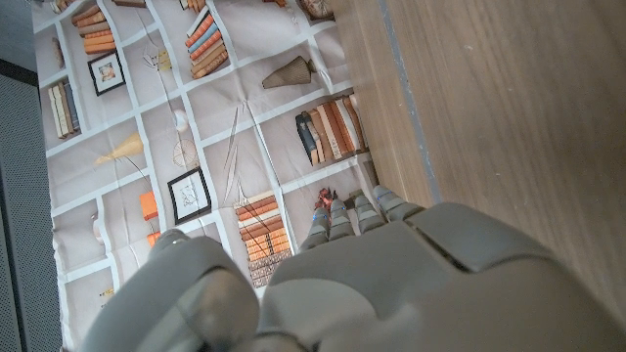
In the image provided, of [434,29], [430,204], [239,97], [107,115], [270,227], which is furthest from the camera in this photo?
[107,115]

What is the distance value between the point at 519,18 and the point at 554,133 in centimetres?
5.6

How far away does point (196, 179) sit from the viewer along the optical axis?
21.13 inches

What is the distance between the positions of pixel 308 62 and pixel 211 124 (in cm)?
28.0

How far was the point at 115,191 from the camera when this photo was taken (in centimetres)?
56.4

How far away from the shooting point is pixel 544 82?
0.106 metres

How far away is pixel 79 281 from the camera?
55.0 centimetres

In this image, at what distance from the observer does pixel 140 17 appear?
0.610 metres

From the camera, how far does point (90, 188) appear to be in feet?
1.890

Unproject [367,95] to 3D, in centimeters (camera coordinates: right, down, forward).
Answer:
(11.3, -15.1, 41.5)

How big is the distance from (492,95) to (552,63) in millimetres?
37

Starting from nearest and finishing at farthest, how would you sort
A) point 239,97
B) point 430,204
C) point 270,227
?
point 430,204, point 270,227, point 239,97

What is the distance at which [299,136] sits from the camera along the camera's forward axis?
1.676 feet

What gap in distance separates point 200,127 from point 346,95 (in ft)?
1.223

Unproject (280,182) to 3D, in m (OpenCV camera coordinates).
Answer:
(-0.065, 0.002, 0.505)

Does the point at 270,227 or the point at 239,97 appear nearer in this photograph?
the point at 270,227

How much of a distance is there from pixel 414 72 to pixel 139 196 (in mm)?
645

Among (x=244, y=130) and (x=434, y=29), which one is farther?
(x=244, y=130)

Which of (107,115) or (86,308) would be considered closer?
(86,308)

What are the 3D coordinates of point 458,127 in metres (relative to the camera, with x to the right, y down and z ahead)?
(0.122, -0.040, 0.177)

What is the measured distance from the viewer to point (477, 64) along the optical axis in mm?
142

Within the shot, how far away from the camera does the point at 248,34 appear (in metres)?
0.560
